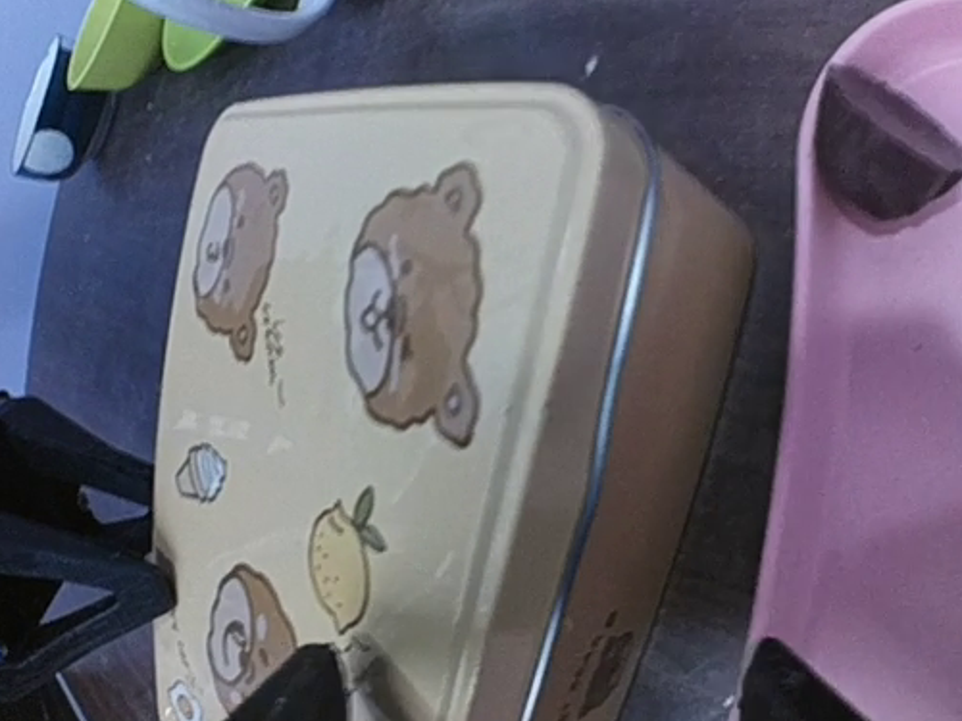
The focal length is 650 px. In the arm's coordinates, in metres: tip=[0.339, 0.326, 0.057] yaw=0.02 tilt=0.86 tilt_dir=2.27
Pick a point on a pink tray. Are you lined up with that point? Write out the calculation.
Pink tray: pixel (947, 573)
Spot straight below the gripper: (541, 679)
Gap right in the picture ≈ 0.058 m
Gap up in the picture ≈ 0.010 m
Picture right, in the arm's axes = (cos(yaw), sin(yaw)) = (cos(0.02), sin(0.02)) = (1.000, 0.020)
Picture up, in the arm's axes = (-sin(yaw), cos(yaw)) = (-0.020, 1.000)
Move = gap right × picture right + gap up × picture up = 0.058 × (1.000, 0.020) + 0.010 × (-0.020, 1.000) = (0.058, 0.011) m
Target = tip + move = (0.339, 0.326) + (0.058, 0.011) = (0.397, 0.337) m
Length of the move = √(0.058² + 0.011²) = 0.059 m
Lined up (within 0.02 m)? 0.059 ≥ 0.02, so no
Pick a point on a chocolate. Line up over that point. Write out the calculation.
Chocolate: pixel (887, 160)
Spot straight below the gripper: (541, 679)
Gap right in the picture ≈ 0.056 m
Gap up in the picture ≈ 0.078 m
Picture right, in the arm's axes = (cos(yaw), sin(yaw)) = (cos(0.02), sin(0.02)) = (1.000, 0.020)
Picture up, in the arm's axes = (-sin(yaw), cos(yaw)) = (-0.020, 1.000)
Move = gap right × picture right + gap up × picture up = 0.056 × (1.000, 0.020) + 0.078 × (-0.020, 1.000) = (0.054, 0.079) m
Target = tip + move = (0.339, 0.326) + (0.054, 0.079) = (0.393, 0.405) m
Length of the move = √(0.054² + 0.079²) = 0.096 m
Lined up before the move (within 0.02 m)? 0.096 ≥ 0.02, so no
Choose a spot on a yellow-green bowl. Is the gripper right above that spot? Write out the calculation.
Yellow-green bowl: pixel (118, 50)
Spot straight below the gripper: (541, 679)
Gap right in the picture ≈ -0.300 m
Gap up in the picture ≈ 0.269 m
Picture right, in the arm's axes = (cos(yaw), sin(yaw)) = (cos(0.02), sin(0.02)) = (1.000, 0.020)
Picture up, in the arm's axes = (-sin(yaw), cos(yaw)) = (-0.020, 1.000)
Move = gap right × picture right + gap up × picture up = -0.300 × (1.000, 0.020) + 0.269 × (-0.020, 1.000) = (-0.305, 0.263) m
Target = tip + move = (0.339, 0.326) + (-0.305, 0.263) = (0.034, 0.589) m
Length of the move = √((-0.305)² + 0.263²) = 0.403 m
Lined up (within 0.02 m)? 0.403 ≥ 0.02, so no
